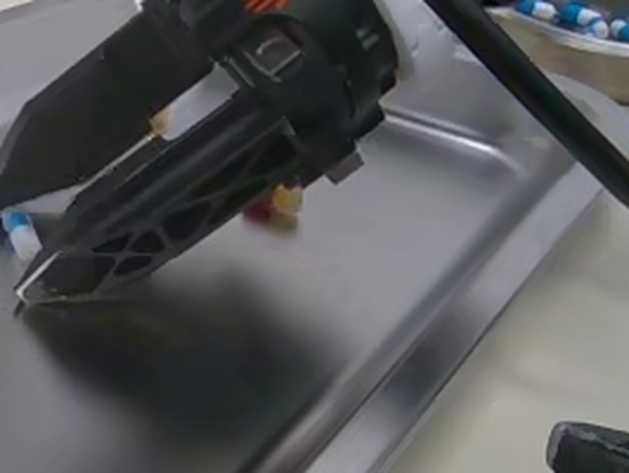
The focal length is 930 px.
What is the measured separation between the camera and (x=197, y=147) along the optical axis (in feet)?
0.685

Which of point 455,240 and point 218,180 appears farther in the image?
point 455,240

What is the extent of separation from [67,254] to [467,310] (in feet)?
0.305

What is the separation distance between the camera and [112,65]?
23.2 centimetres

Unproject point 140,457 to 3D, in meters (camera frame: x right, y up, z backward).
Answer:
(-0.035, -0.045, -0.184)

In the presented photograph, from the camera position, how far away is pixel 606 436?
0.101m

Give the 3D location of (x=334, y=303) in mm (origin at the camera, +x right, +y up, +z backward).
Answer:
(5, -18, -246)

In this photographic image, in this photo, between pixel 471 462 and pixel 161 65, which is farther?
pixel 161 65

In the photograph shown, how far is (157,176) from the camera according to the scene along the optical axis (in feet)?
0.697

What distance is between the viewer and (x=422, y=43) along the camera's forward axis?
20.7 cm

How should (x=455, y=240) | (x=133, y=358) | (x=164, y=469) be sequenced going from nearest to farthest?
(x=164, y=469) → (x=133, y=358) → (x=455, y=240)

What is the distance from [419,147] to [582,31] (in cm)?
17.0

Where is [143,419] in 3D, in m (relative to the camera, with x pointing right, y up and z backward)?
(-0.036, -0.039, -0.195)

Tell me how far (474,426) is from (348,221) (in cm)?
9.6

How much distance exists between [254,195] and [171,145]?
2.2 centimetres

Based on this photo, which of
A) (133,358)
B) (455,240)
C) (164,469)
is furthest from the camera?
(455,240)

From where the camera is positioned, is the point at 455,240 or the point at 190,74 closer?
the point at 190,74

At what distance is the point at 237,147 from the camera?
0.680 ft

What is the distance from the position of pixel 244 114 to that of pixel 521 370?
0.090 m

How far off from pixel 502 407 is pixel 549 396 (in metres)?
0.014

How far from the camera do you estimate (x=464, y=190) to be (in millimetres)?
314

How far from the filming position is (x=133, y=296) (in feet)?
0.769

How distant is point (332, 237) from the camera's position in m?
0.277
